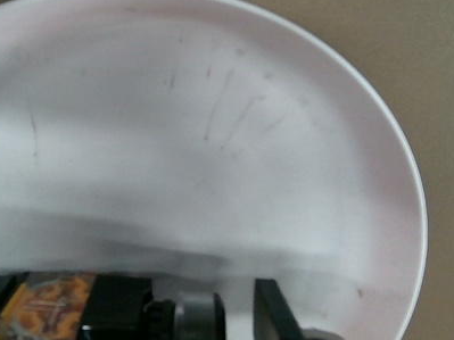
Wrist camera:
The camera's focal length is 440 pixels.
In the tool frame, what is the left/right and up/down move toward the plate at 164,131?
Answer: Right 9 millimetres / up 63 millimetres
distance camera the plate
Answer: 140 millimetres
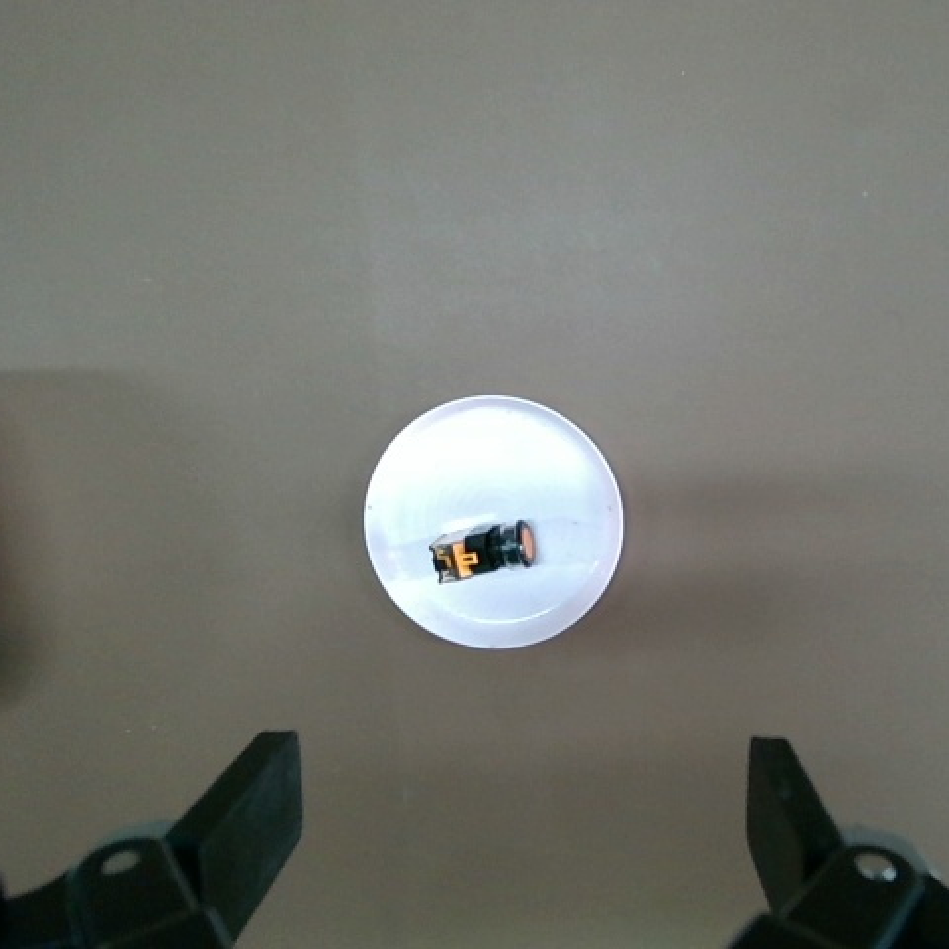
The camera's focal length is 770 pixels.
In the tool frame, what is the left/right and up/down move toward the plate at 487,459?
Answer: Left 54 millimetres / up 27 millimetres
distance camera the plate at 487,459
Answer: 556 millimetres
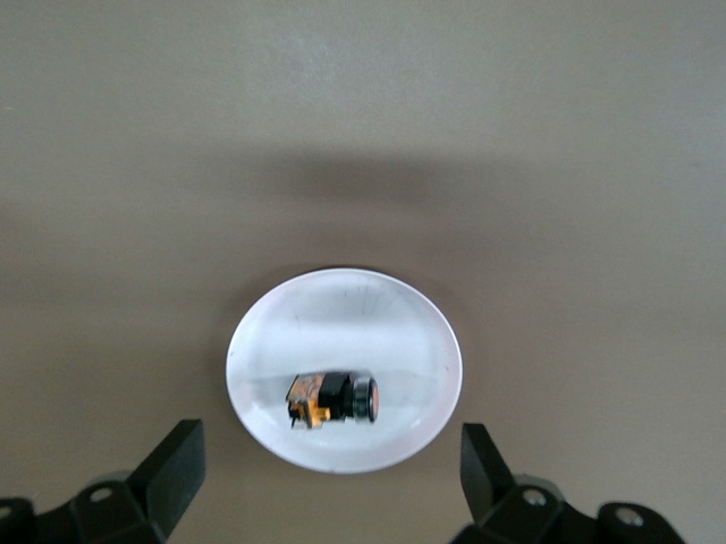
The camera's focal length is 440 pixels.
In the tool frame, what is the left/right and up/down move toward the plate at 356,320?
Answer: Right 5 millimetres / up 2 millimetres
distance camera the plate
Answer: 346 millimetres
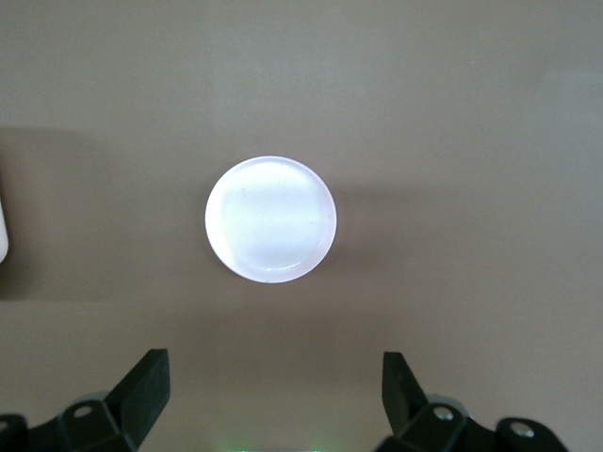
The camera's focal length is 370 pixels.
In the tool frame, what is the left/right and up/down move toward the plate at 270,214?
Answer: Left 34 millimetres / up 36 millimetres
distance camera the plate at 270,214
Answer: 531 millimetres
